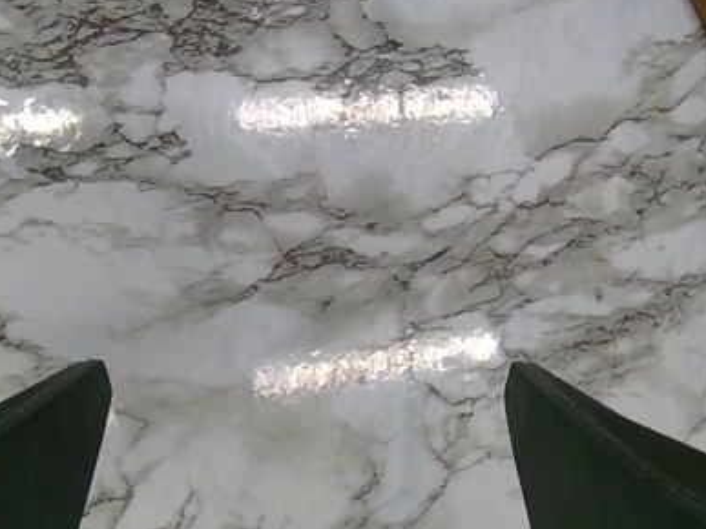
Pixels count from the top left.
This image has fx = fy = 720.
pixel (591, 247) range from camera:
0.329 m
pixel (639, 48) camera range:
0.323 m
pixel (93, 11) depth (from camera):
0.244 m
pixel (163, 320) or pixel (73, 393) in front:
pixel (73, 393)
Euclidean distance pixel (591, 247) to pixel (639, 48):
0.090 m
